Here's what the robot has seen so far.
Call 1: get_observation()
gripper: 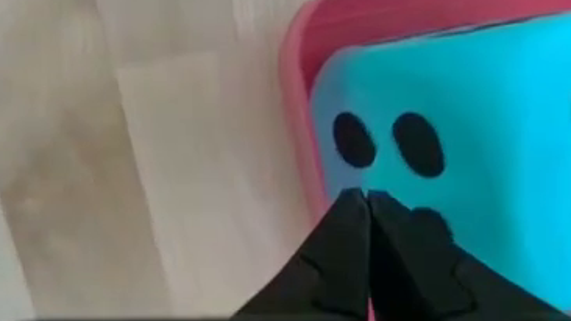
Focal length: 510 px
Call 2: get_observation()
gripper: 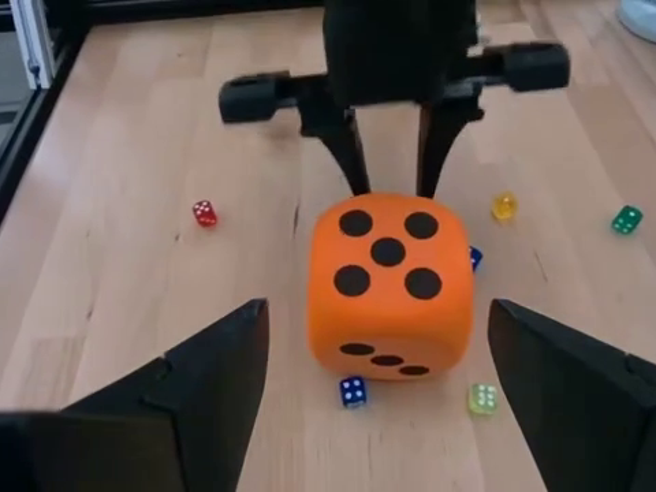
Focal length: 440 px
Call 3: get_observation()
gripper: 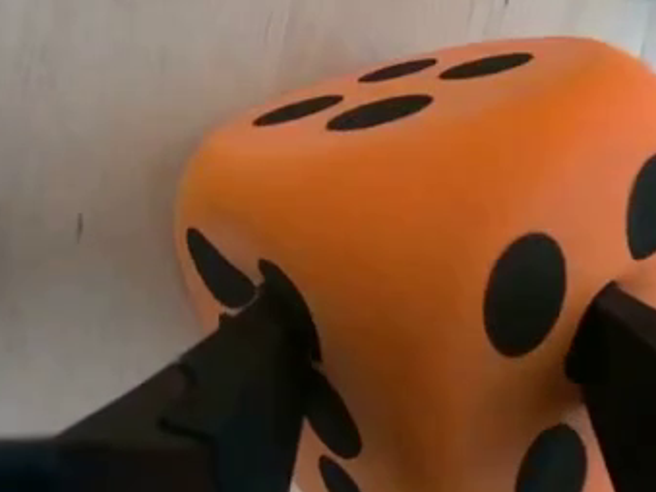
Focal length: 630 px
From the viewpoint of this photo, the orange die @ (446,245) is 74 mm away.
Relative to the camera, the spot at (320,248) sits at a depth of 82 mm.
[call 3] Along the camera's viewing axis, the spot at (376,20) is 129 mm out.
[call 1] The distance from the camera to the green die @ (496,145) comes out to 123 mm.
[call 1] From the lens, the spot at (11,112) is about 182 mm away.
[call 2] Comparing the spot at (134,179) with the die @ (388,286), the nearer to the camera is the die @ (388,286).
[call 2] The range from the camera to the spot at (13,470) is 37 mm.
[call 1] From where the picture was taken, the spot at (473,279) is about 67 mm away.
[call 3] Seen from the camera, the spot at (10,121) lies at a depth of 101 mm.
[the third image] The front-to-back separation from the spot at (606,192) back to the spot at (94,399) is 34 mm.
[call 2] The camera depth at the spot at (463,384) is 253 mm.
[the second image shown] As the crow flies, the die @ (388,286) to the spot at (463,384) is 99 mm.
